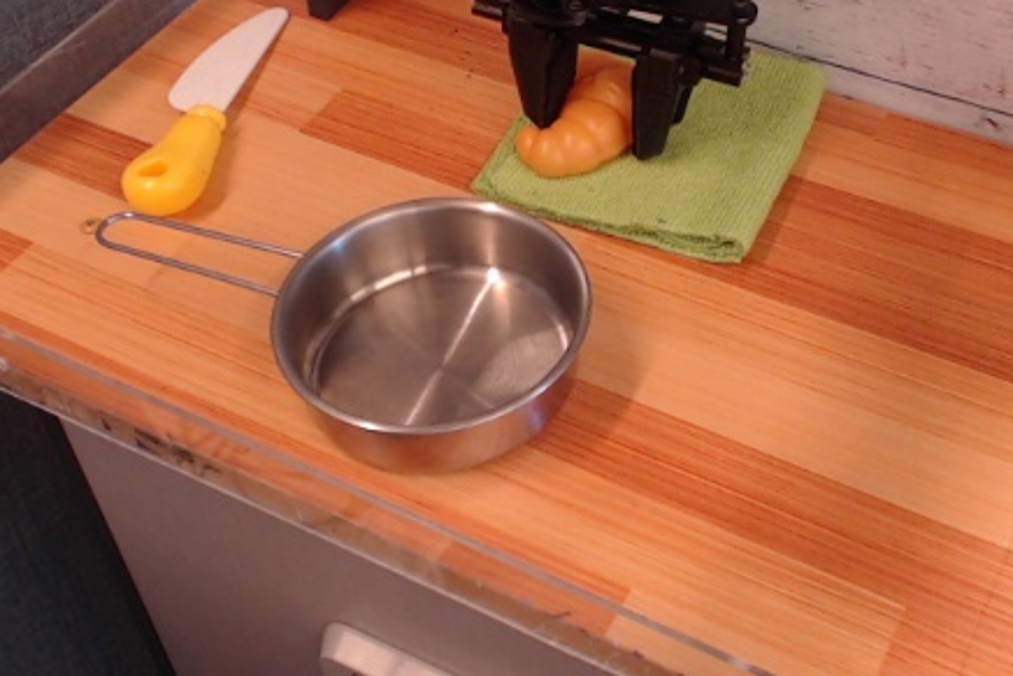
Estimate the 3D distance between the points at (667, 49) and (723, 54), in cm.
1.9
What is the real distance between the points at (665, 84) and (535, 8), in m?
0.053
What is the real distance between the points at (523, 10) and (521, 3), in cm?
0.4
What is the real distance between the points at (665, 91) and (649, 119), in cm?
1.6
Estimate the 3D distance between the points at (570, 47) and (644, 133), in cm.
4.6
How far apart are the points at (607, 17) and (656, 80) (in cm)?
3.0
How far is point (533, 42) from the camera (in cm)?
48.9
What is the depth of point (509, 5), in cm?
48.5
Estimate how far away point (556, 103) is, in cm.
52.0
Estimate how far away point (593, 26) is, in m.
0.485
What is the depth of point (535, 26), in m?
0.483
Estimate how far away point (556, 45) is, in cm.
50.1
